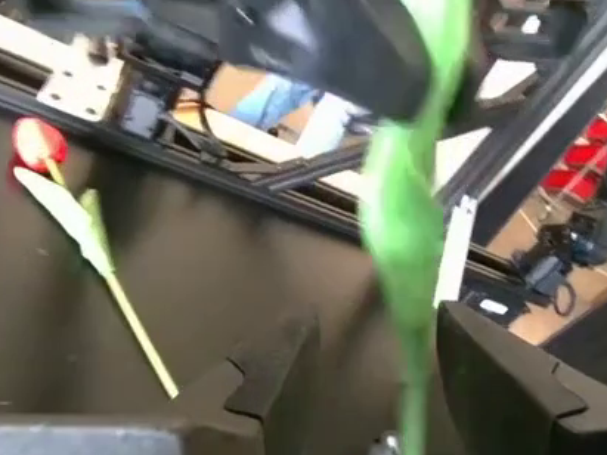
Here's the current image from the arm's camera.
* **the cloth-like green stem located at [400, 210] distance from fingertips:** 2.8 centimeters
